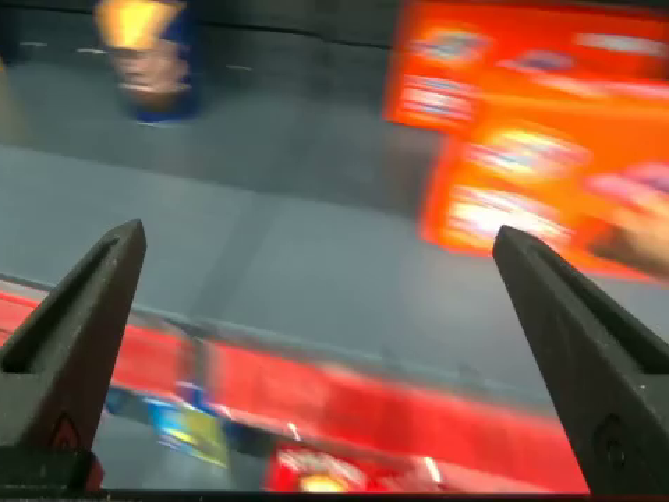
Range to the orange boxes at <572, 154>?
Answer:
9in.
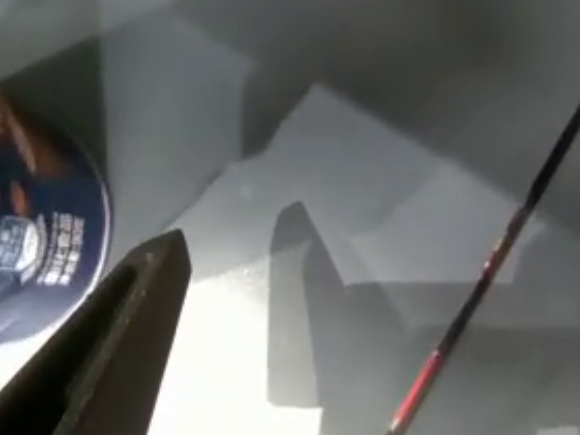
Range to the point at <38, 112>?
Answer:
7in.
